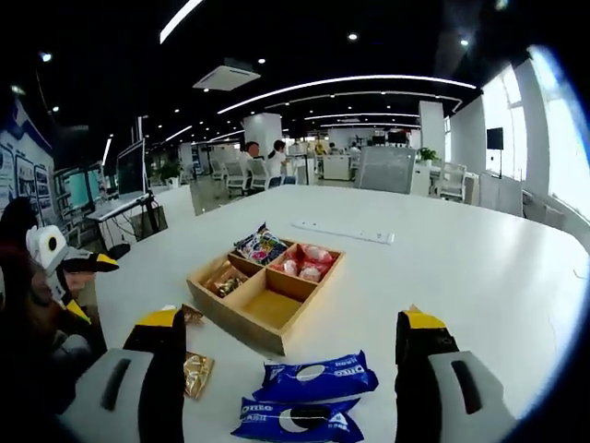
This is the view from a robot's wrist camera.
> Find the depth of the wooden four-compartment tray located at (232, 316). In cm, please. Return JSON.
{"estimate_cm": 23.3}
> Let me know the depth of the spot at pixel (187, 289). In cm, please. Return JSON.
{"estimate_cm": 33.2}
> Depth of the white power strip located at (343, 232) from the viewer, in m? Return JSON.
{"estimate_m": 0.526}
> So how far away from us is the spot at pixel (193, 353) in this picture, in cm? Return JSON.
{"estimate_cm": 18.7}
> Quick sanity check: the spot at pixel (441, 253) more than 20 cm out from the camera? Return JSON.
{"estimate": true}
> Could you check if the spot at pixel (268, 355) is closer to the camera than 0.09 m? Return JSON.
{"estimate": false}
